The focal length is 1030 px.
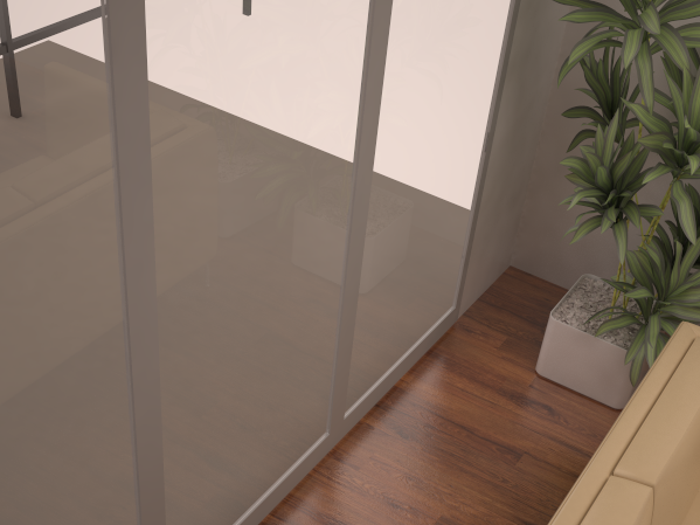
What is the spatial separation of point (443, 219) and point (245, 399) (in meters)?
1.27

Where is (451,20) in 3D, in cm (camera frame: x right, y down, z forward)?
(33, -77, 341)

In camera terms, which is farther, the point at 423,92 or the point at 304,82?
the point at 423,92

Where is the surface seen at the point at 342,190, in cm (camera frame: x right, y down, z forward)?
(-2, -22, 318)

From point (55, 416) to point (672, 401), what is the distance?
1.79 metres

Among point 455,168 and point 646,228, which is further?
point 646,228

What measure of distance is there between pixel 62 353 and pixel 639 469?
1.57 meters

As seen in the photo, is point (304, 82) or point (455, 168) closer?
point (304, 82)

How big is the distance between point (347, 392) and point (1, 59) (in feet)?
7.29

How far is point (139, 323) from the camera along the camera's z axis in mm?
2483

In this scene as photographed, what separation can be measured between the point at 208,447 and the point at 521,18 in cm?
202

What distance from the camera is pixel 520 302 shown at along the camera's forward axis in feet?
15.9

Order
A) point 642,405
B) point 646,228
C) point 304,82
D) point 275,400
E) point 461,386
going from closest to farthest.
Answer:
point 304,82 < point 642,405 < point 275,400 < point 461,386 < point 646,228

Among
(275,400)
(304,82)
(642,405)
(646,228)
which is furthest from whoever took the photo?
(646,228)

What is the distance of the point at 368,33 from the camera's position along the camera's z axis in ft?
9.71

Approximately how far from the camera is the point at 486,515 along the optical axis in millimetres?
3708

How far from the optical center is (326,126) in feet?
9.67

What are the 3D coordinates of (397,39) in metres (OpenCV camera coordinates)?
(0.14, -0.65, 3.13)

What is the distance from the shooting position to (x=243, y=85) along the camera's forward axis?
252 centimetres

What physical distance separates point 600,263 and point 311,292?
204 centimetres

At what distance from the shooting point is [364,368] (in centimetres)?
389

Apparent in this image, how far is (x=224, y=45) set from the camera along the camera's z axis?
2.40 m

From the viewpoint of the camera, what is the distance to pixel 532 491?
383 cm
